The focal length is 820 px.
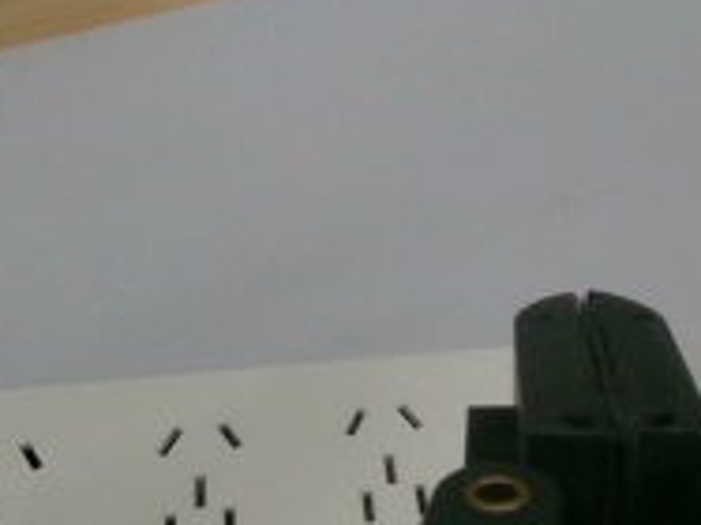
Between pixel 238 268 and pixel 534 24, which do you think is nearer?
pixel 238 268

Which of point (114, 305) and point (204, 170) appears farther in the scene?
point (204, 170)

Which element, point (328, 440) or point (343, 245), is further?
point (343, 245)

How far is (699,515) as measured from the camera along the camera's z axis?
68 mm

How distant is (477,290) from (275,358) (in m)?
0.069

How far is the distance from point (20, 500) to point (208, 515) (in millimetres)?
41

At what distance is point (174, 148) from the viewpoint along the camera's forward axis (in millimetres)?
312

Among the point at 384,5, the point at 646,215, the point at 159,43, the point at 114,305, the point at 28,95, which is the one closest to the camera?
the point at 114,305

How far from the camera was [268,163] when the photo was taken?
308 millimetres

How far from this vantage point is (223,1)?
0.379m

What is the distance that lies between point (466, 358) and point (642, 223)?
0.112 meters

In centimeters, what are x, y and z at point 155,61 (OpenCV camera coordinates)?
(-7.5, -7.9, 34.8)

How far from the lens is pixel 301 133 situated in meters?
0.321

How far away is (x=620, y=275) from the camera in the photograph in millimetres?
273

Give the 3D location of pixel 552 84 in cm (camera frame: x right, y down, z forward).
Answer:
(8.8, -7.7, 34.7)

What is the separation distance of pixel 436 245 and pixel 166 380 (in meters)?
0.107

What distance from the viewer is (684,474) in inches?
2.95

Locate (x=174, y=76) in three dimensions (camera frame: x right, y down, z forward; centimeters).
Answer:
(-6.7, -7.2, 34.2)

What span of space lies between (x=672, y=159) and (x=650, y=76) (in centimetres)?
5.7

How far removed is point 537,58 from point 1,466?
0.267 m

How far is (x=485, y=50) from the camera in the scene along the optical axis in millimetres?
363

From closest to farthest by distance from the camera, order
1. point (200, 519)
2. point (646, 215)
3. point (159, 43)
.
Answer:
1. point (200, 519)
2. point (646, 215)
3. point (159, 43)

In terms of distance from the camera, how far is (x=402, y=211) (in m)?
0.293
